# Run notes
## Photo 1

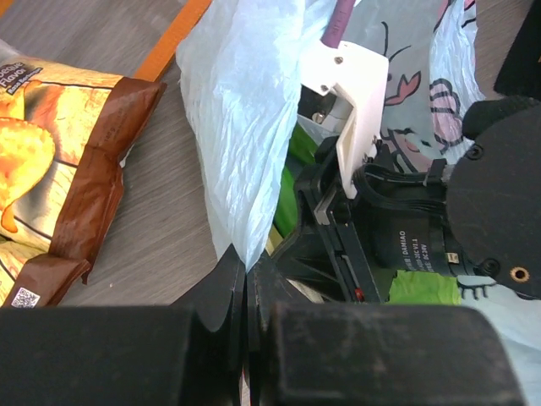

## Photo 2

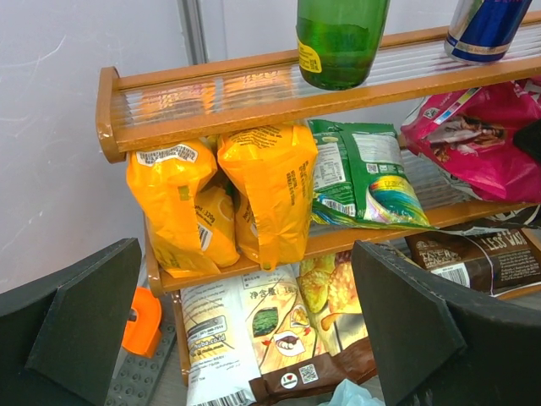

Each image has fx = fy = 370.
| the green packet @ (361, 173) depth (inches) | 15.3 |
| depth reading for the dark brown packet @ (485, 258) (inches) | 18.0 |
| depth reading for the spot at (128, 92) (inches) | 12.4 |
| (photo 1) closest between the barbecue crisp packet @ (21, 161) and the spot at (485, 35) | barbecue crisp packet @ (21, 161) |
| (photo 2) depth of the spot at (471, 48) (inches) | 12.8 |
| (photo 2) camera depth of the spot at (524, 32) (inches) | 14.7 |
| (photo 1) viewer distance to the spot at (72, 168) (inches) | 10.6 |
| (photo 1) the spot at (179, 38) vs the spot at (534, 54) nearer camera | spot at (179, 38) |
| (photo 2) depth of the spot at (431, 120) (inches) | 13.6 |
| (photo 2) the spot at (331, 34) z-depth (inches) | 10.8 |
